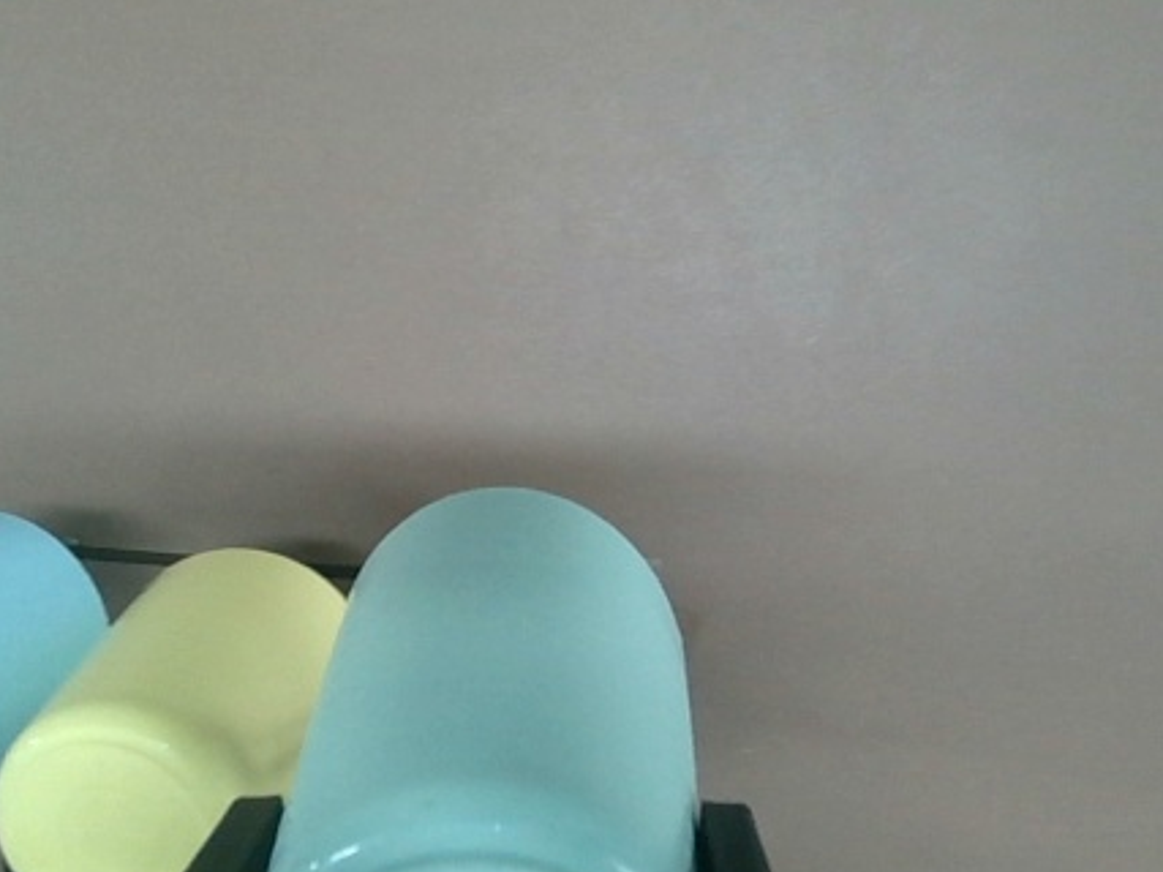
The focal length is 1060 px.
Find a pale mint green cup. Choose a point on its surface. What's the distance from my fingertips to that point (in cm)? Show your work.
Where the fingertips would meet: pixel (498, 854), depth ≈ 16.4 cm
Pale mint green cup: pixel (483, 821), depth ≈ 12.9 cm
Ahead = object depth - fingertip depth = 12.9 - 16.4 = -3.5 cm
Right of the fingertips ≈ 0.0 cm
Down from the fingertips ≈ -1.7 cm
Straight-line distance = √(ahead² + right² + down²) = √((-3.5)² + 0.0² + (-1.7)²) = 3.9 cm
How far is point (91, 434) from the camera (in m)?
0.375
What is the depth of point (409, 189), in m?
0.358
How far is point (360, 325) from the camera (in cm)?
36.5
